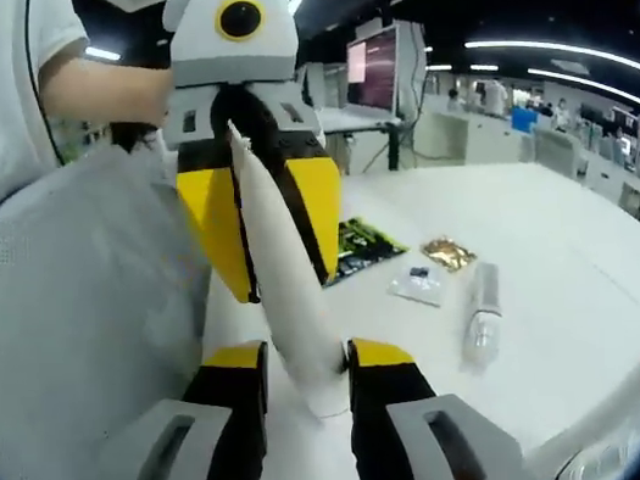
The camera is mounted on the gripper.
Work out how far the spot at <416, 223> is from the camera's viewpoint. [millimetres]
398 mm.
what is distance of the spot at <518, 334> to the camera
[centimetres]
19 cm.
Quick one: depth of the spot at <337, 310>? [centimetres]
26 cm.
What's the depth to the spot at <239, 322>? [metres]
0.24 m.
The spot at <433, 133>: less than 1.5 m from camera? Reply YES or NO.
NO.
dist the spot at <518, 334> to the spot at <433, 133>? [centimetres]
348 cm.
